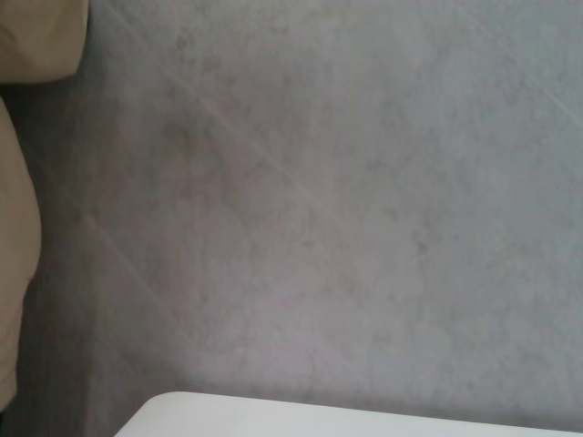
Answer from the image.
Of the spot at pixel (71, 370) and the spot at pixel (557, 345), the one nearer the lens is the spot at pixel (557, 345).
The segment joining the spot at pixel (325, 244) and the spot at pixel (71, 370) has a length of 12 inches.
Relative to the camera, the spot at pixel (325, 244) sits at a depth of 21 inches.
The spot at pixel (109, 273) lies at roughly 23 inches from the camera.
